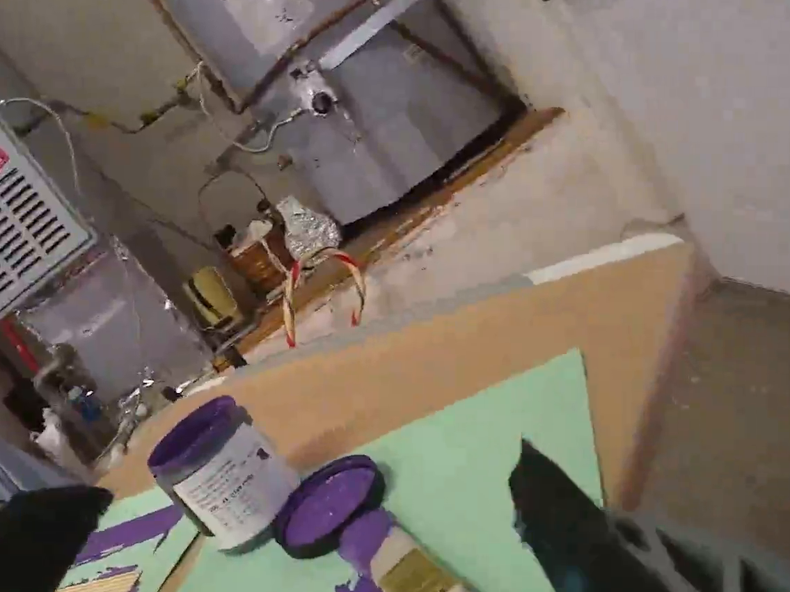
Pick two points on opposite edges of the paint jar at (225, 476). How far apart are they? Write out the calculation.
True size ≈ 6.5 cm
Edge pixels: (186, 512), (266, 440)
Apparent size = sqrt((266 - 186)^2 + (512 - 440)^2) = 108 px
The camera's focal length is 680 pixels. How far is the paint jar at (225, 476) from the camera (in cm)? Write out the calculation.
Distance = focal length * true size / apparent size = 680 * 6.5 / 108 = 40.9 cm
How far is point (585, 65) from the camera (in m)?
1.53
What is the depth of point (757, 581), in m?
0.07
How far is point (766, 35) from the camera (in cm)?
99.8
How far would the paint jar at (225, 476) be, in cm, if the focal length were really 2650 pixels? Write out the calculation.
Distance = focal length * true size / apparent size = 2650 * 6.5 / 108 = 159.5 cm
